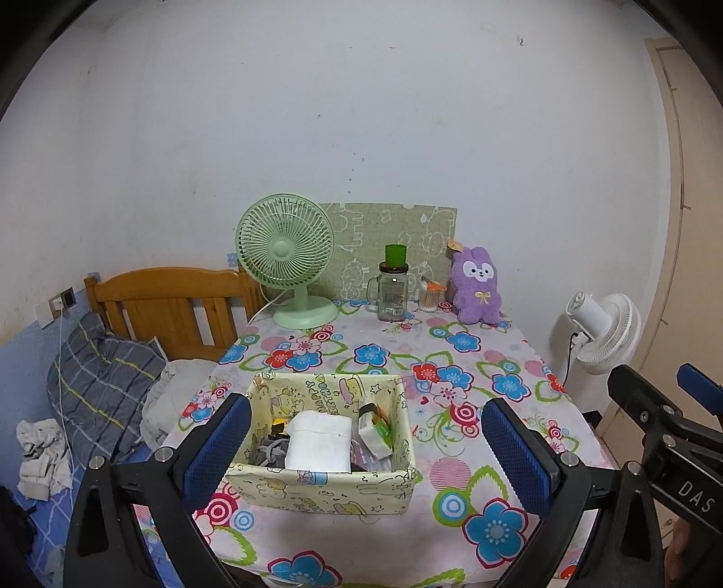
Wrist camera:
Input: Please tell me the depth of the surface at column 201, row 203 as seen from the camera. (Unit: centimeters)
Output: About 71.3 cm.
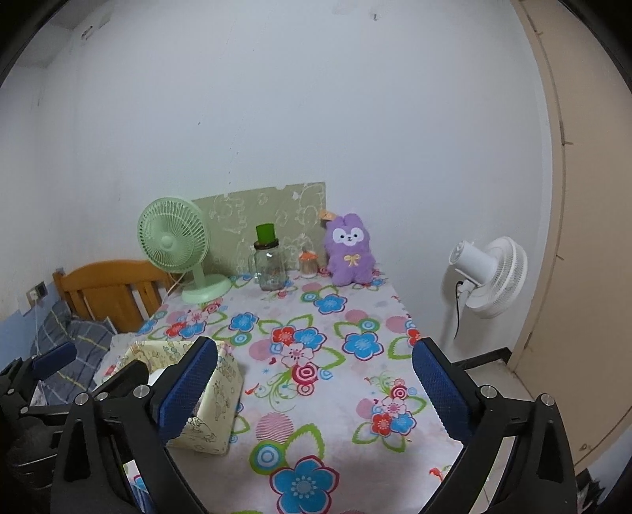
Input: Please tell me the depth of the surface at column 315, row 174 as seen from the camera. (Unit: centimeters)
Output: About 71.8 cm.
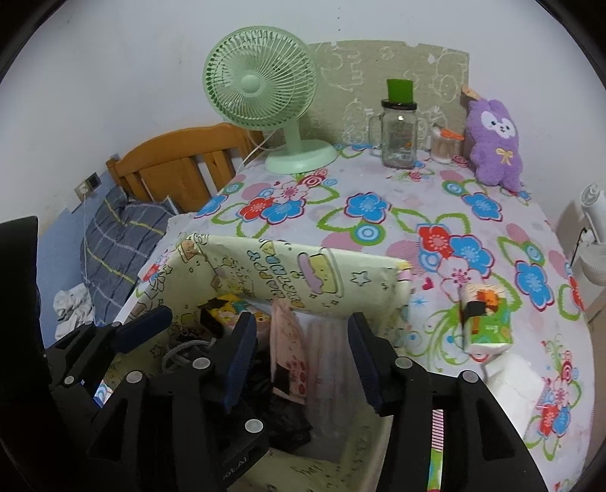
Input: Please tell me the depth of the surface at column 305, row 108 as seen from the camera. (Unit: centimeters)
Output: About 36.1 cm.
